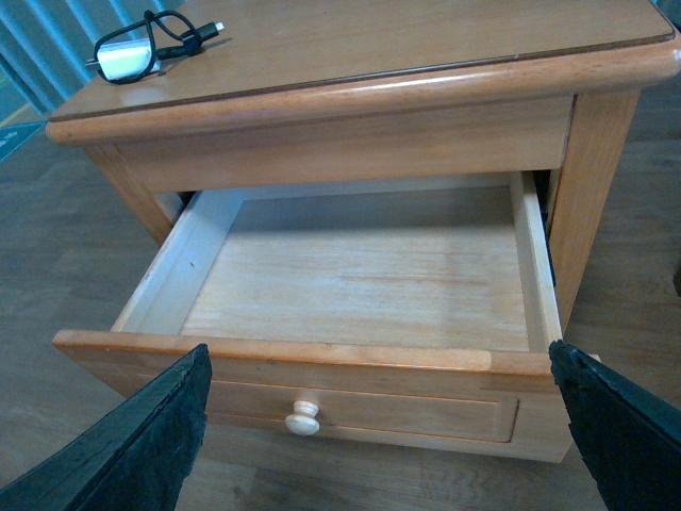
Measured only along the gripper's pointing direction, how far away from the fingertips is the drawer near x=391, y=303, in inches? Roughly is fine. 10 inches
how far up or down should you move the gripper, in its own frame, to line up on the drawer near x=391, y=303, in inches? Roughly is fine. 7 inches down
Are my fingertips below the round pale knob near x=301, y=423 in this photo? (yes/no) no
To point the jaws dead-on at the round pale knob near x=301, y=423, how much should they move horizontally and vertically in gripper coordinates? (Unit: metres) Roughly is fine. 0.04 metres to the left, 0.18 metres down
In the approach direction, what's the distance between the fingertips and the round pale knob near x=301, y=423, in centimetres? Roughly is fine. 12 centimetres
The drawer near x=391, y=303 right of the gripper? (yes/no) yes
